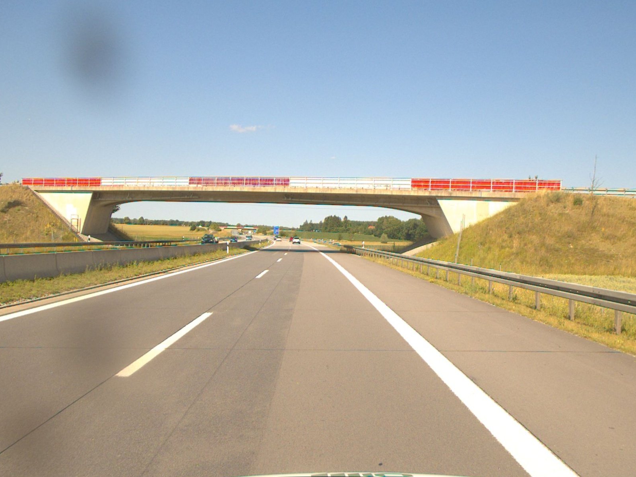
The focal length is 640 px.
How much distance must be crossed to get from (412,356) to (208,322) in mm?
4485

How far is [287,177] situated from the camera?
67.7 meters

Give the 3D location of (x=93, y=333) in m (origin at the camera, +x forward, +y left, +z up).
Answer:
(10.28, 3.58, -1.44)

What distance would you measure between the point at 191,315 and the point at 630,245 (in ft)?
133

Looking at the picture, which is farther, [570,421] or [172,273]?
[172,273]

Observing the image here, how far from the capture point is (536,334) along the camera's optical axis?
1048cm

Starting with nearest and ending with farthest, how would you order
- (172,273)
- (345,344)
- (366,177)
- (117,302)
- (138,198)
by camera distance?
1. (345,344)
2. (117,302)
3. (172,273)
4. (366,177)
5. (138,198)

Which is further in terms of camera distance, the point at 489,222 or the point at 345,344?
the point at 489,222

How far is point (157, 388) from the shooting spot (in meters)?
6.61

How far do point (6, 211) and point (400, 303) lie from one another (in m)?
75.2

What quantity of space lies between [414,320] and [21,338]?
22.2 feet

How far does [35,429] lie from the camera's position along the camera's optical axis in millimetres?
5229

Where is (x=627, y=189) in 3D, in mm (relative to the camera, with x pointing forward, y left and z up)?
(51057, -24844, 3774)

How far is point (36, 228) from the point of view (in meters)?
77.4

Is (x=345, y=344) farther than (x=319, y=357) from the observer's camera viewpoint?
Yes

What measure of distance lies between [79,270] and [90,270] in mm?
822

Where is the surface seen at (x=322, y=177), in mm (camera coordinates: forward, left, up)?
(65416, -457, 5976)

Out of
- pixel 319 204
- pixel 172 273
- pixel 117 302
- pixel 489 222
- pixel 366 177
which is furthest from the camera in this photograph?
pixel 319 204

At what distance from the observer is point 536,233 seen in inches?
1900

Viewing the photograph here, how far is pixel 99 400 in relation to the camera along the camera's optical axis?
6.12m

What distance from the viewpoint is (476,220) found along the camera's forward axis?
187 ft

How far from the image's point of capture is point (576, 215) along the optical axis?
49032mm

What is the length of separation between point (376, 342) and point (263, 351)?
1.77m
